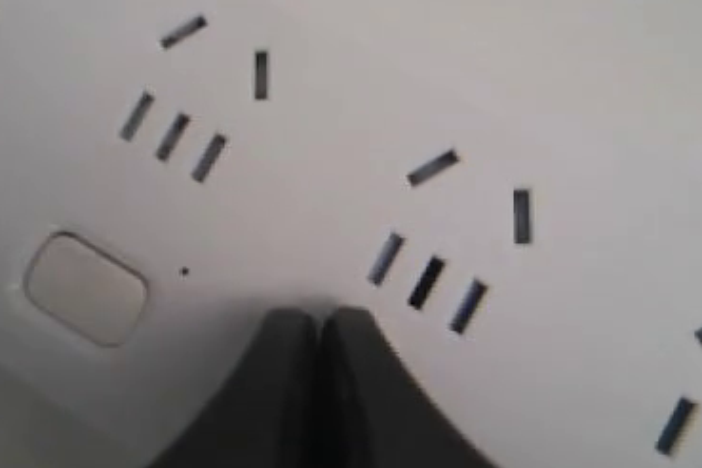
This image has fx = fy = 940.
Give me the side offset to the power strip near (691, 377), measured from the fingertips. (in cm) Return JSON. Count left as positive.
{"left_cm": -4.7}
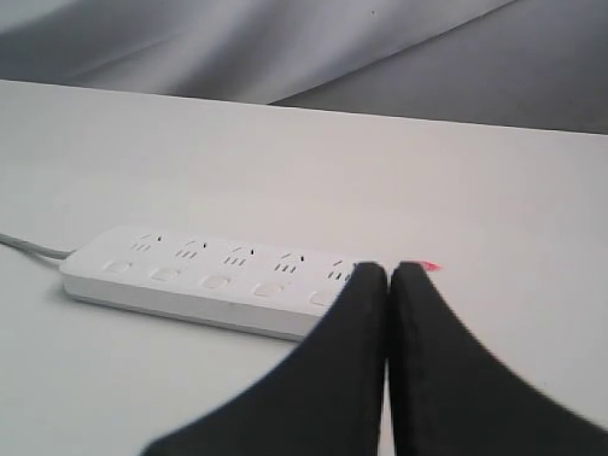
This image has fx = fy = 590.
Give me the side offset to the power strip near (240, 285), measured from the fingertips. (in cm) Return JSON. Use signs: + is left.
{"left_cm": 9.6}
